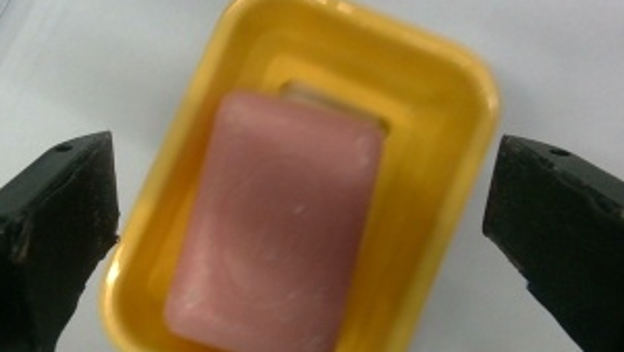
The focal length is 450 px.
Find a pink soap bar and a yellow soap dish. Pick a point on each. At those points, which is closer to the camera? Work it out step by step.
Pink soap bar: pixel (277, 232), depth ≈ 13.1 cm
Yellow soap dish: pixel (439, 96), depth ≈ 15.2 cm
Compare the depths: 13.1 < 15.2
Closer to the camera: pink soap bar
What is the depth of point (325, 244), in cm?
13.0
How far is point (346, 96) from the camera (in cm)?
16.6
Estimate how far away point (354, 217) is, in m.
0.131
